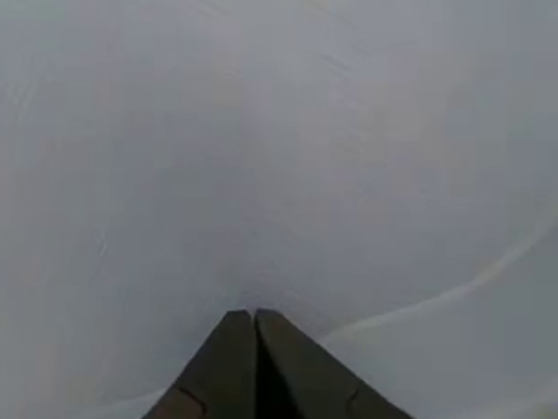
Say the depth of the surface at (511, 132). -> It's about 13.4 cm away.
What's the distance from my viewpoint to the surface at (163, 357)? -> I'd say 12.3 cm.
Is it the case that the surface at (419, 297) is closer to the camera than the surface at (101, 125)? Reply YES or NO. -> NO
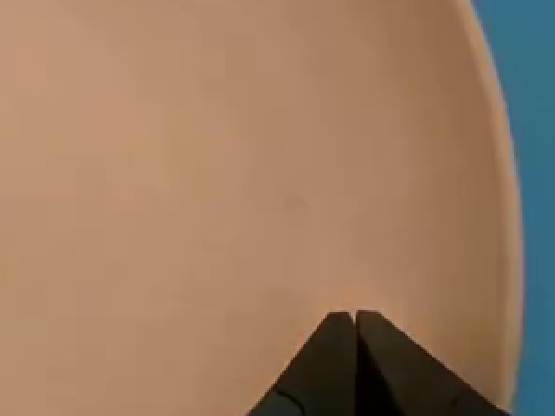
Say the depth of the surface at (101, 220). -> It's about 15.2 cm away.
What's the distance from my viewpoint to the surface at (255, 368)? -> I'd say 13.8 cm.
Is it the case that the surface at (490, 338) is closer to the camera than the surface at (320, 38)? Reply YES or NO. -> YES
